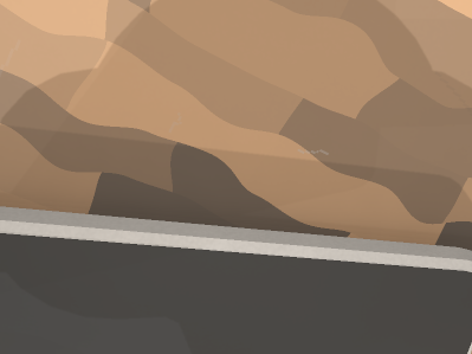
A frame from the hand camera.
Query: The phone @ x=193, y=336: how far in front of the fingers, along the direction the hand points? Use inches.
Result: 0.5 inches
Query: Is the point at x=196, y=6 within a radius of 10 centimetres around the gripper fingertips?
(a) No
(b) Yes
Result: b
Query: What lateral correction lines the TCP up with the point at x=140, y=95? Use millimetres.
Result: 16 millimetres to the left
